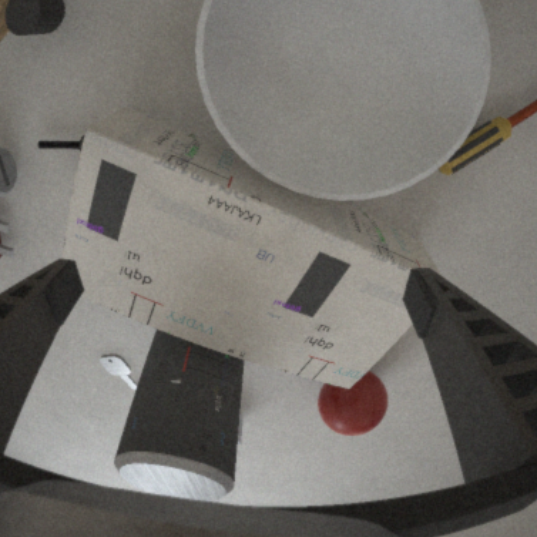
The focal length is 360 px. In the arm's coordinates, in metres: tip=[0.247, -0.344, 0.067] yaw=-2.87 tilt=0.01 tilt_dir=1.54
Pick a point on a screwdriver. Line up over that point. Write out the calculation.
Screwdriver: pixel (499, 130)
Going straight down, the gripper lands at: (248, 208)
Offset right in the image ≈ 0.136 m
Offset up in the image ≈ 0.036 m
Image right, in the arm's axes = (cos(yaw), sin(yaw)) = (cos(-2.87), sin(-2.87)) = (-0.963, -0.268)
Image up, in the arm's axes = (-sin(yaw), cos(yaw)) = (0.268, -0.963)
Move = offset right * image right + offset up * image up = 0.136 * (-0.963, -0.268) + 0.036 * (0.268, -0.963) = (-0.121, -0.071) m
New position = tip + move = (0.247, -0.344) + (-0.121, -0.071) = (0.126, -0.415) m
Length of the move = sqrt((-0.121)^2 + (-0.071)^2) = 0.140 m
Already lined up (within 0.02 m)? 0.140 >= 0.02, so no
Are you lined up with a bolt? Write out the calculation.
Bolt: pixel (61, 144)
Going straight down, the gripper lands at: (248, 208)
Offset right in the image ≈ -0.112 m
Offset up in the image ≈ 0.019 m
Image right, in the arm's axes = (cos(yaw), sin(yaw)) = (cos(-2.87), sin(-2.87)) = (-0.963, -0.268)
Image up, in the arm's axes = (-sin(yaw), cos(yaw)) = (0.268, -0.963)
Move = offset right * image right + offset up * image up = -0.112 * (-0.963, -0.268) + 0.019 * (0.268, -0.963) = (0.113, 0.012) m
New position = tip + move = (0.247, -0.344) + (0.113, 0.012) = (0.360, -0.332) m
Length of the move = sqrt(0.113^2 + 0.012^2) = 0.114 m
Lined up (within 0.02 m)? 0.114 >= 0.02, so no
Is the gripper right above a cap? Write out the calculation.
Cap: pixel (34, 12)
Going straight down, the gripper lands at: (248, 208)
Offset right in the image ≈ -0.109 m
Offset up in the image ≈ 0.096 m
Image right, in the arm's axes = (cos(yaw), sin(yaw)) = (cos(-2.87), sin(-2.87)) = (-0.963, -0.268)
Image up, in the arm's axes = (-sin(yaw), cos(yaw)) = (0.268, -0.963)
Move = offset right * image right + offset up * image up = -0.109 * (-0.963, -0.268) + 0.096 * (0.268, -0.963) = (0.131, -0.063) m
New position = tip + move = (0.247, -0.344) + (0.131, -0.063) = (0.378, -0.407) m
Length of the move = sqrt(0.131^2 + (-0.063)^2) = 0.145 m
Lined up (within 0.02 m)? 0.145 >= 0.02, so no
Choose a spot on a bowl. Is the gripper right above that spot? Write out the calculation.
Bowl: pixel (342, 54)
Going straight down, the gripper lands at: (248, 208)
Offset right in the image ≈ 0.044 m
Offset up in the image ≈ 0.065 m
Image right, in the arm's axes = (cos(yaw), sin(yaw)) = (cos(-2.87), sin(-2.87)) = (-0.963, -0.268)
Image up, in the arm's axes = (-sin(yaw), cos(yaw)) = (0.268, -0.963)
Move = offset right * image right + offset up * image up = 0.044 * (-0.963, -0.268) + 0.065 * (0.268, -0.963) = (-0.025, -0.074) m
New position = tip + move = (0.247, -0.344) + (-0.025, -0.074) = (0.222, -0.418) m
Length of the move = sqrt((-0.025)^2 + (-0.074)^2) = 0.078 m
Lined up (within 0.02 m)? 0.078 >= 0.02, so no
